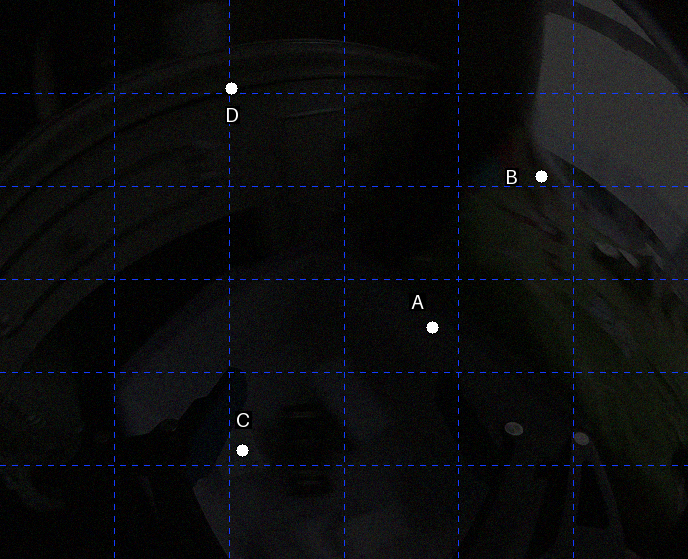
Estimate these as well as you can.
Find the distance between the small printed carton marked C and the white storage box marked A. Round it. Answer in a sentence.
The actual distance between the small printed carton marked C and the white storage box marked A is close to 20 centimetres.

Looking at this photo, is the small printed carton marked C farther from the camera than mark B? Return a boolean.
false

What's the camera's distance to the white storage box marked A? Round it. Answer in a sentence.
The estimated depth of the white storage box marked A from the camera is 21 centimetres.

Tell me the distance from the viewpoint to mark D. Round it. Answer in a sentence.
Measured from the camera, mark D is 20 centimetres away.

